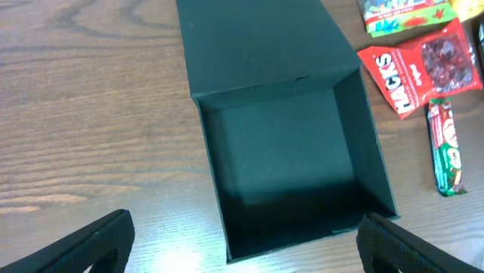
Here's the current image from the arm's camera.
the box near <277, 92> left/right from fingers (inches; count right as positive): 1.7
the box near <277, 92> ahead of fingertips along the gripper's axis (inches): 9.4
